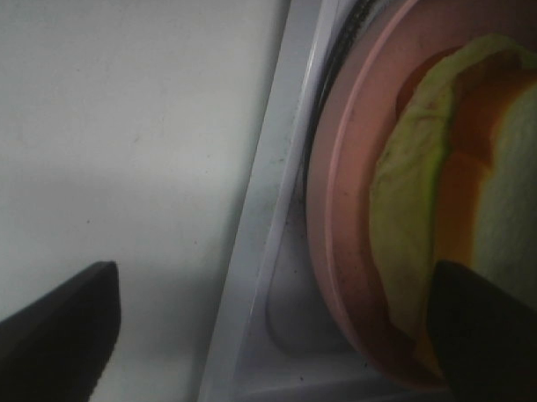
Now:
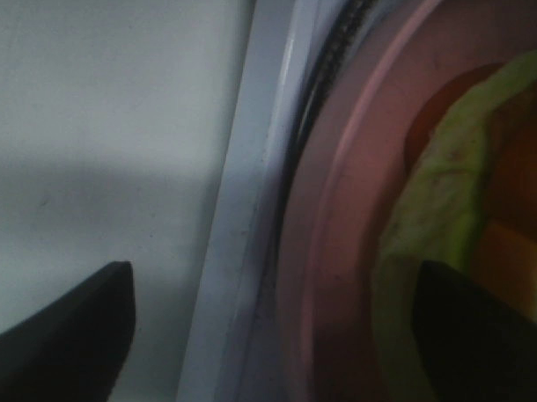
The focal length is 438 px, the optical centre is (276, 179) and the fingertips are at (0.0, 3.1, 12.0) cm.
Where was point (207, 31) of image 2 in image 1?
[252, 20]
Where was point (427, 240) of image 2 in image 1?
[409, 165]
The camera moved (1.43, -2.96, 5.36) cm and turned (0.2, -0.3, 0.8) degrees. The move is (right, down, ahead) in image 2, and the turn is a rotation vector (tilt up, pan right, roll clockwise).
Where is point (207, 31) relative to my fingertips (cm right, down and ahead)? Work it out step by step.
Same point in image 1: (252, 20)
Lens distortion: small
Corrected for the turn = (252, 20) rotated by (-0.2, 0.3, -0.8) degrees = (252, 22)
Disparity in x = 252 - 207 = 45 px
Pixels from centre = 252 - 276 = -24 px
Depth = (focal length * move right - pixels from centre * move ahead) / disparity = (438 * 1.43 - (-24) * 5.36) / 45 = (626.34 - (-128.64)) / 45 = 754.98 / 45 = 16.8 cm
Right of the camera = (x - centre x) * depth / focal length = (207 - 276) * 16.8 / 438 = -2.6 cm
Down from the camera = (y - centre y) * depth / focal length = (31 - 179) * 16.8 / 438 = -5.7 cm
From the fingertips = (right, down, depth) - fingertips = (-2.6, -5.7, 16.8) - (0.0, 3.1, 12.0) = (-2.6, -8.8, 4.8) cm
Would the fingertips close on that exact spot? no
